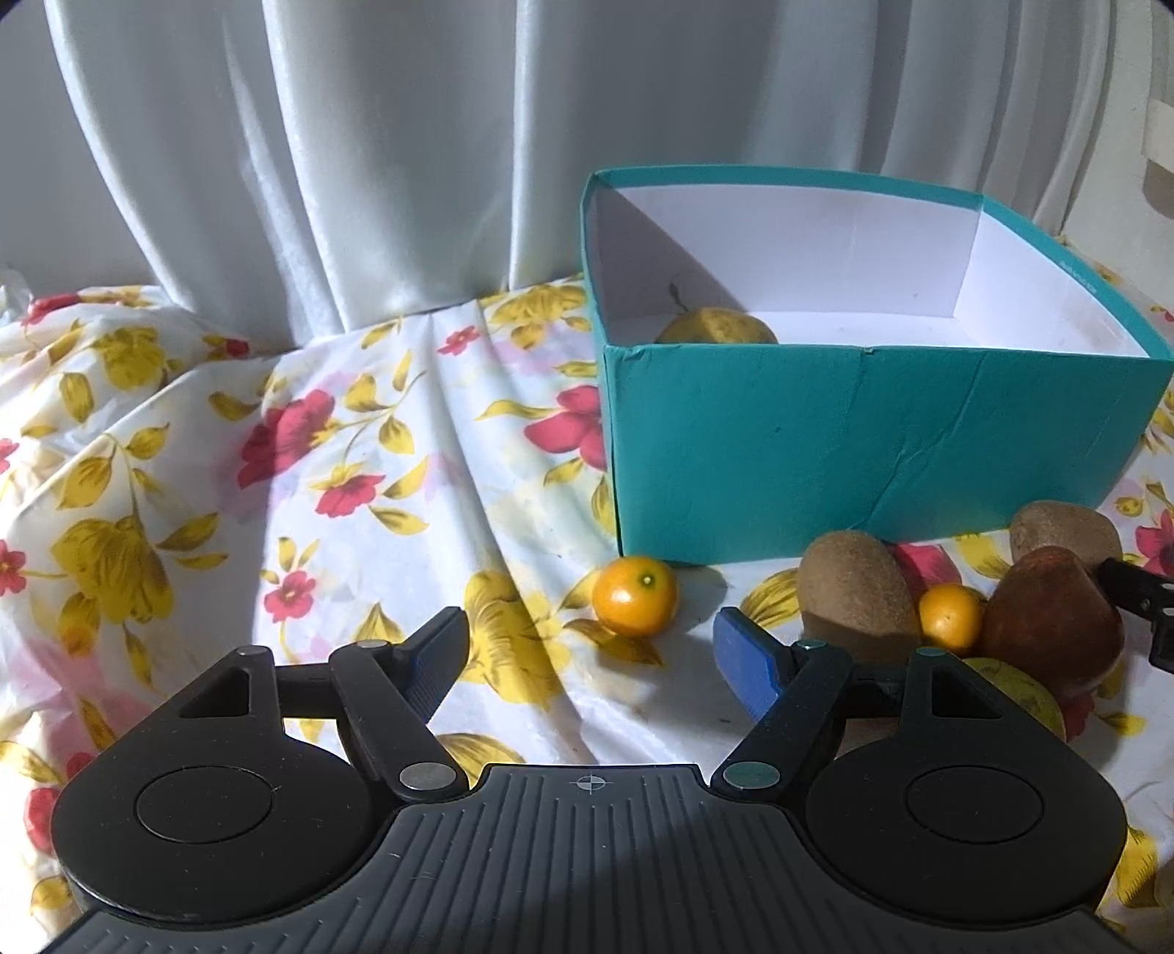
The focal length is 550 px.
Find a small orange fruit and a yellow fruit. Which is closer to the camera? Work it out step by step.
Small orange fruit: pixel (633, 597), depth: about 18.5 cm
Yellow fruit: pixel (706, 326), depth: about 24.5 cm
Comparison: 18.5 < 24.5
Closer to the camera: small orange fruit
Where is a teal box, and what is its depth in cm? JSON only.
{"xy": [952, 372], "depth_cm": 14.4}
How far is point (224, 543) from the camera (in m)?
0.25
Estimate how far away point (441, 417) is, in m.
0.30
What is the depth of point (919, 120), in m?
0.35
